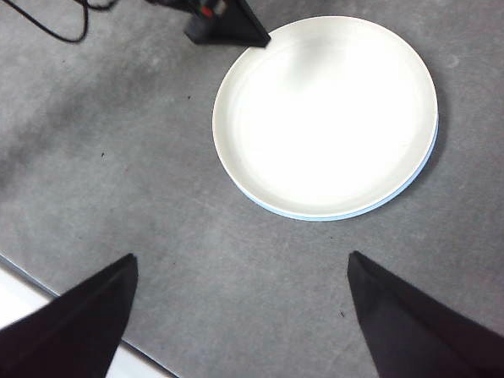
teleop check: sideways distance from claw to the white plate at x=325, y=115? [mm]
82 to the right
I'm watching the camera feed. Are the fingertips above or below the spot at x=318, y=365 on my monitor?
above
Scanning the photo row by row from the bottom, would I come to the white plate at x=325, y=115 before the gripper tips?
no
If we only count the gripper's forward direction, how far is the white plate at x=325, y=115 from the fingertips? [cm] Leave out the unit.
27.2
